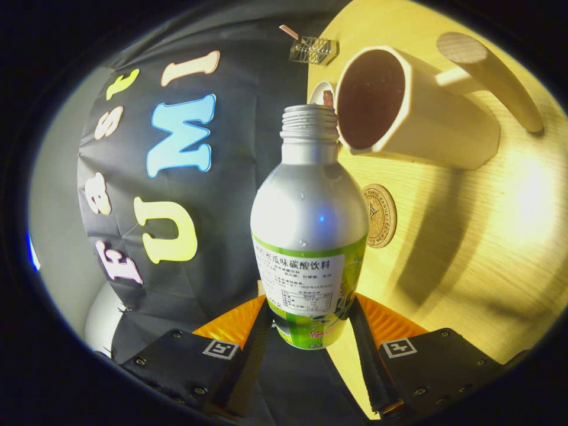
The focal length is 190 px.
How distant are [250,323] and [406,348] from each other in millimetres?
87

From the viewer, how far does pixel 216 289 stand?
76.9cm

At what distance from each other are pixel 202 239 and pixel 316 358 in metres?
0.778

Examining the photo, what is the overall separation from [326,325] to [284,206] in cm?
9.4

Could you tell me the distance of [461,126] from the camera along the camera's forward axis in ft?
0.184

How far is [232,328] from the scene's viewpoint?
9.0 cm

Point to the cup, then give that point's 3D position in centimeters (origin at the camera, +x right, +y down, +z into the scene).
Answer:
[412, 109], at (4.8, -4.8, 5.3)

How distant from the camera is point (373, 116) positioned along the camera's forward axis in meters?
0.114

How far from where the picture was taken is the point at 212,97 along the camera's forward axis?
56.9cm

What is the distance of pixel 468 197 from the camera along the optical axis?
10.0cm

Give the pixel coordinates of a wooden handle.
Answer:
(490, 74)

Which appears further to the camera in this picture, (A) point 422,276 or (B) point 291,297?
(A) point 422,276

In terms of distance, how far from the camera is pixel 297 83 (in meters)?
0.570

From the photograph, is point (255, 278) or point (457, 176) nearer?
point (457, 176)

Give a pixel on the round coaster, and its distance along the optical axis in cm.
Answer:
(382, 216), 21.4 cm

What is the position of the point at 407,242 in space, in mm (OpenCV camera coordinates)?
(131, 36, 175)

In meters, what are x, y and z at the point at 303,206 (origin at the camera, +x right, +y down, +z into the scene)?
(0.008, -0.003, 0.076)

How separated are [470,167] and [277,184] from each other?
135 millimetres

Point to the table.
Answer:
[490,248]

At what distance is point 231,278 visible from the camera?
0.760 m

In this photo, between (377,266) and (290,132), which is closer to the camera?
(290,132)

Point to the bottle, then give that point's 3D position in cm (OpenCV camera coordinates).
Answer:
[309,225], at (1.0, 0.5, 7.5)
